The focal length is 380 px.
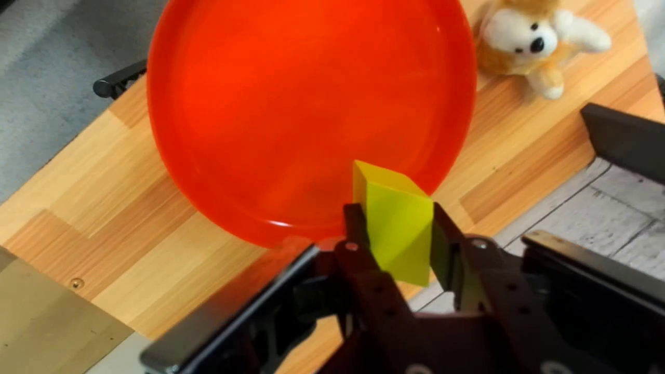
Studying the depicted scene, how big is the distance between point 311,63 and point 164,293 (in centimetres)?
18.9

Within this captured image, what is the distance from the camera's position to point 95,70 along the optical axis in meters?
0.716

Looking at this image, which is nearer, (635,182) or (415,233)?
(415,233)

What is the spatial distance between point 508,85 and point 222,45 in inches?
7.31

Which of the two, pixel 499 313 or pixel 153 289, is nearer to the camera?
pixel 499 313

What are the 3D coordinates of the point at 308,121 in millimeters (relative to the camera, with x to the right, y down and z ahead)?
(-15, -43, 242)

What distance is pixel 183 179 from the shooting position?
0.757 feet

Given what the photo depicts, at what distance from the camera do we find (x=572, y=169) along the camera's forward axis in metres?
0.293

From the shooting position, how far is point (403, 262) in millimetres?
159

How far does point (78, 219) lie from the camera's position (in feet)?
0.781

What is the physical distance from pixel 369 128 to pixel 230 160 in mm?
93

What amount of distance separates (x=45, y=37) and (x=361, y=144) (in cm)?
71.7

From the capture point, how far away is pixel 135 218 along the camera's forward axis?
9.67 inches

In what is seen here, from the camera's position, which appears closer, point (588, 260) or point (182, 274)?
point (588, 260)

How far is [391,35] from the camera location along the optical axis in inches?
9.02

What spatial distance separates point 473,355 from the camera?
0.080 metres

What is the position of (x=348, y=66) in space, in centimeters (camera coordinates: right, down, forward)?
(1.0, -7.5, 23.2)

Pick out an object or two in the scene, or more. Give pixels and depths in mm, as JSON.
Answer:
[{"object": "little toy dog", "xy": [522, 43], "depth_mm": 218}, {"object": "yellow block", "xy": [399, 229], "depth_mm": 158}]
